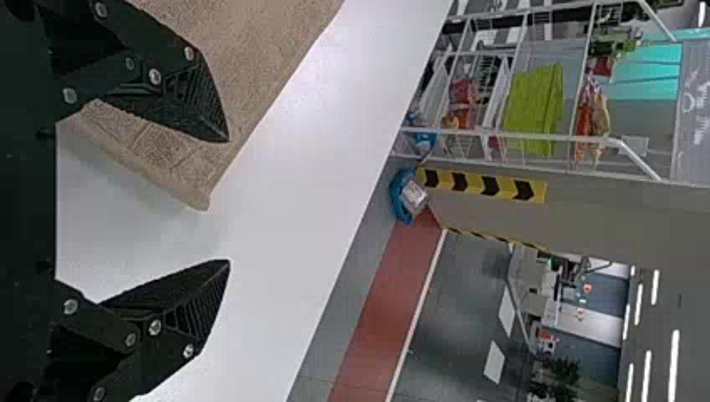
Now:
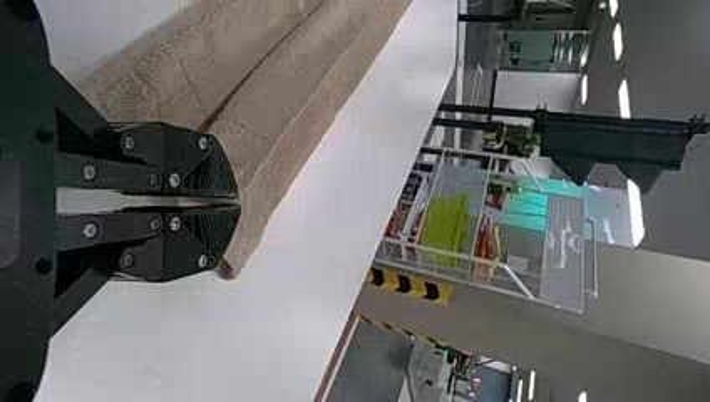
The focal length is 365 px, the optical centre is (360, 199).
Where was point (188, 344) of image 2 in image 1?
out of view
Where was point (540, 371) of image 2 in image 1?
[668, 269]
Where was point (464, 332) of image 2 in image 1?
[567, 233]
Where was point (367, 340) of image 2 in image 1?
[459, 251]
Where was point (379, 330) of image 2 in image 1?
[471, 240]
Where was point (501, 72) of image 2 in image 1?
out of view
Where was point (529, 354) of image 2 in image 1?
[654, 251]
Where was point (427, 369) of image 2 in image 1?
[530, 277]
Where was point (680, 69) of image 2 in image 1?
out of view
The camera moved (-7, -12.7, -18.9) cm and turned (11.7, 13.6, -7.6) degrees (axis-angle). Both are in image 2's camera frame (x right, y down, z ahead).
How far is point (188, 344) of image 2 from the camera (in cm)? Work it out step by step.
Same point in image 1: out of view, so can't triangulate
Depth ≈ 28.8 cm
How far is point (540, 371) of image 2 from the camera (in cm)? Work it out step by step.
Same point in image 1: (668, 269)
Lens distortion: small
Without the rotation = (668, 269) rotated by (-11.7, -13.6, 7.6) degrees = (542, 366)
Disparity in y = 366 − 371 = -5 px, too small to triangulate
Depth ≈ 257.5 cm
